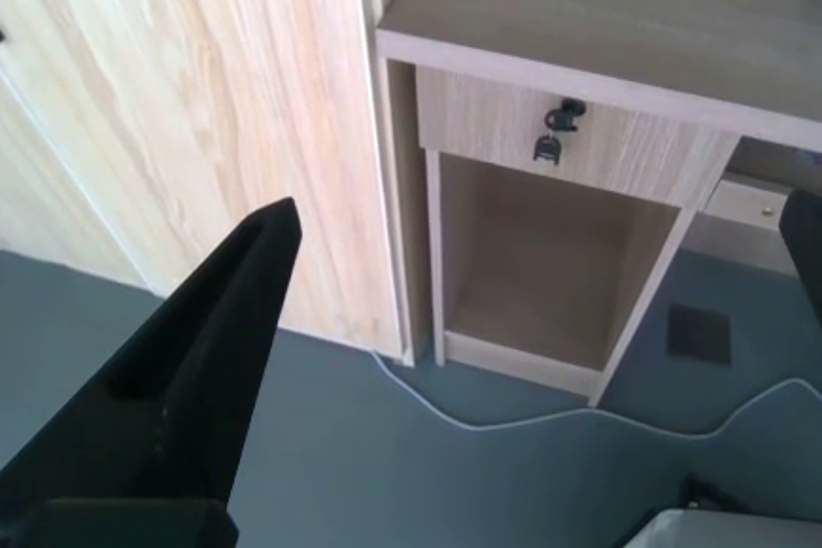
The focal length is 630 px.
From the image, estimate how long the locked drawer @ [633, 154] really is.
I'd guess 10.8in.
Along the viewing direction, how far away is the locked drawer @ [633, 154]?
The depth is 21.7in.
